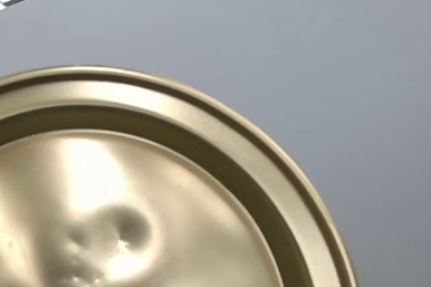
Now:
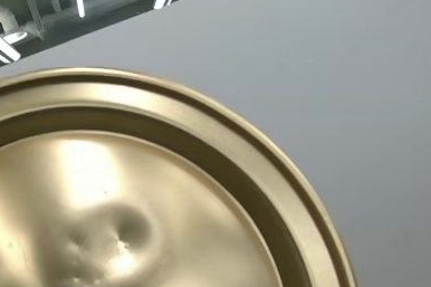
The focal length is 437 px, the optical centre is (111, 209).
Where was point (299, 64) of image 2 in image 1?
[324, 18]
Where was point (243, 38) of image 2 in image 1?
out of view
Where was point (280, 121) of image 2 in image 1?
[299, 82]
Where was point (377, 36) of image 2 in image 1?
out of view
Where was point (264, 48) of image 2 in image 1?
out of view
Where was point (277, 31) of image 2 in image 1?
out of view
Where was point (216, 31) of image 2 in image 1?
out of view
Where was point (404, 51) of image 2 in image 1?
out of view
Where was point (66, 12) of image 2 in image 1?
out of view
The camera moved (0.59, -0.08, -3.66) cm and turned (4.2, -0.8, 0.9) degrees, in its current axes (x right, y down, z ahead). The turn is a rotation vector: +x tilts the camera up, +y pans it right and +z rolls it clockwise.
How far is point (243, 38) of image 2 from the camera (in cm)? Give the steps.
Match in image 1: out of view, so can't triangulate
Depth ≈ 43.3 cm
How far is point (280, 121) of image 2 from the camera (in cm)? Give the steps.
Match in image 1: (299, 82)
Lens distortion: small
With the camera's turn undone = (299, 82) rotated by (-4.2, 0.8, -0.9) degrees = (301, 112)
Shift in x = 301 - 280 = 21 px
Pixels from centre = 301 - 111 = 190 px
Depth = (focal length × move right - pixels from centre × move ahead) / shift = (437 × 0.59 - 190 × (-3.66)) / 21 = (257.83 - (-695.4)) / 21 = 953.23 / 21 = 45.4 cm
